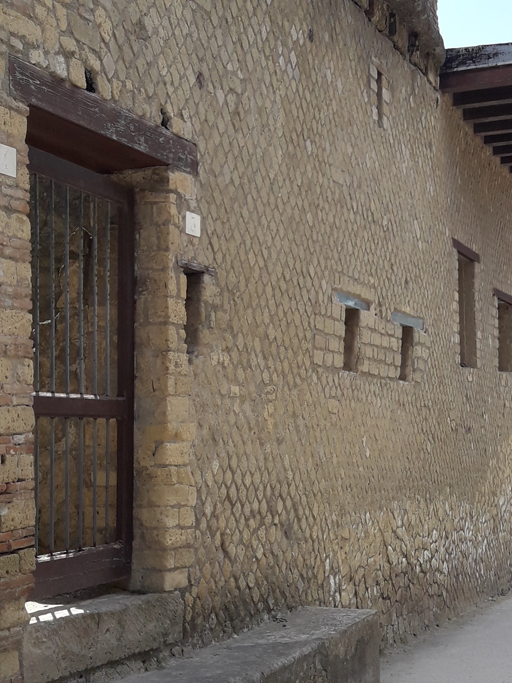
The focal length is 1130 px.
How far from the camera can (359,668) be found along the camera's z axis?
526cm

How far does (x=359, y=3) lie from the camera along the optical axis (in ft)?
23.3

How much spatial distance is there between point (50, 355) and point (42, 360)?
825 millimetres

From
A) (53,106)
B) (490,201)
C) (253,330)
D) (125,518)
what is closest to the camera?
(53,106)

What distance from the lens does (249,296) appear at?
5.40m

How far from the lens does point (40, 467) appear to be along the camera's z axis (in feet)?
15.3

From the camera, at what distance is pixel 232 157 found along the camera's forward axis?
5.31m

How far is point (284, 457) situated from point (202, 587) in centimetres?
108

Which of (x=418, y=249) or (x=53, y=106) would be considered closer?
(x=53, y=106)

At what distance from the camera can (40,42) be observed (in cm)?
390

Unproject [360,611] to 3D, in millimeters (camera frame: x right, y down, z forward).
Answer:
(517, 1342, 5542)

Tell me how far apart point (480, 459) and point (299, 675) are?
530 centimetres

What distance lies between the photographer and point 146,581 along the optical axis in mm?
4566

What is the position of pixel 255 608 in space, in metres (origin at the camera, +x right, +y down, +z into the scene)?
(0.00, 1.26, 5.28)

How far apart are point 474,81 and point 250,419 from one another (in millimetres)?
4377

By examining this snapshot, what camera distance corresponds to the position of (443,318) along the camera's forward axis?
28.6 ft

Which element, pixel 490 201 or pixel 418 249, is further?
pixel 490 201

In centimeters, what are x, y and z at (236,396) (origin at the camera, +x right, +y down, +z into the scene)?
(-9, 26, 523)

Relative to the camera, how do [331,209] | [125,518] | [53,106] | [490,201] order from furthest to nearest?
[490,201] → [331,209] → [125,518] → [53,106]

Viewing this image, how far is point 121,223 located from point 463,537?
519 cm

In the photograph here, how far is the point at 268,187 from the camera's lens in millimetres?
5695

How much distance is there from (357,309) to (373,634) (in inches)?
85.2
